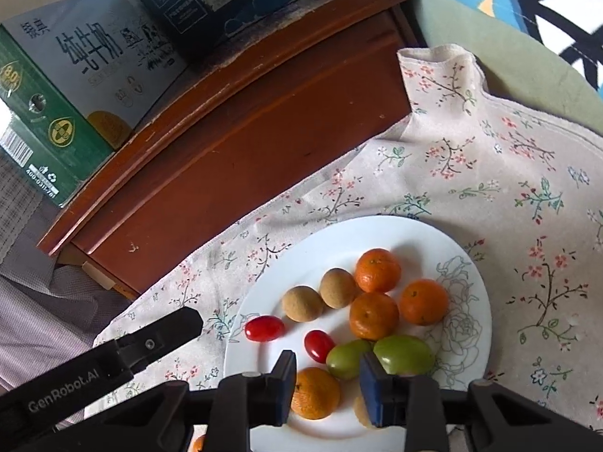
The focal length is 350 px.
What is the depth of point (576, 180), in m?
0.17
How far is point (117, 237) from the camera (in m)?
0.36
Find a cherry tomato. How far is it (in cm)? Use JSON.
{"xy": [264, 328], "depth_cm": 26.1}
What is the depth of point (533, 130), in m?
0.18
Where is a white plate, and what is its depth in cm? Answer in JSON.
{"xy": [467, 290], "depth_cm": 20.9}
